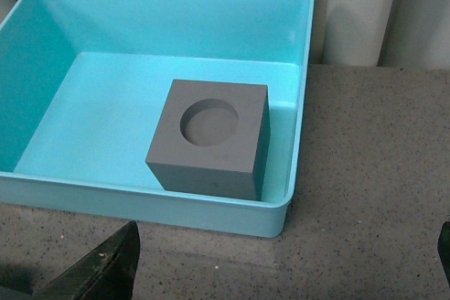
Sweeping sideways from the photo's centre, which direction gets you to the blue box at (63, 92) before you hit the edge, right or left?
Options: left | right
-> left
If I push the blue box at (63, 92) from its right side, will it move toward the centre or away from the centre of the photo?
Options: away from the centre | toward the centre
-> away from the centre
